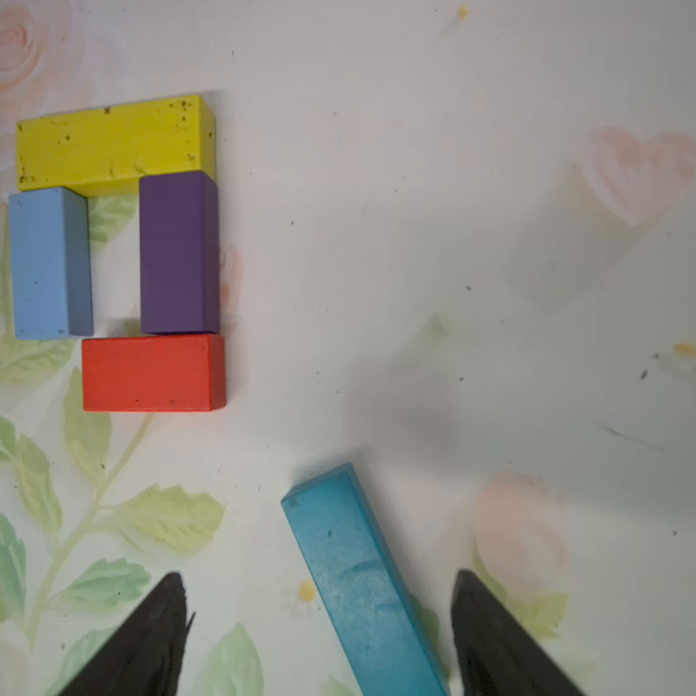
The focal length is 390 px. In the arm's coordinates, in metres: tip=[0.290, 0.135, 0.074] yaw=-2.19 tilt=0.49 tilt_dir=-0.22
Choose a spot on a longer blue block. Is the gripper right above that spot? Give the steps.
Longer blue block: at (359, 579)
Spot straight below the gripper: (348, 504)
Error right in the image ≈ 0.004 m
Error up in the image ≈ -0.025 m
Image right, in the arm's axes = (cos(yaw), sin(yaw)) = (cos(-2.19), sin(-2.19)) = (-0.580, -0.814)
Image up, in the arm's axes = (-sin(yaw), cos(yaw)) = (0.814, -0.580)
Move = error right · image right + error up · image up = 0.004 · (-0.580, -0.814) + (-0.025) · (0.814, -0.580) = (-0.023, 0.011) m
Target = tip + move = (0.290, 0.135) + (-0.023, 0.011) = (0.267, 0.146) m
Distance to move = √((-0.023)² + 0.011²) = 0.025 m
Lined up (within 0.02 m)? 0.025 ≥ 0.02, so no
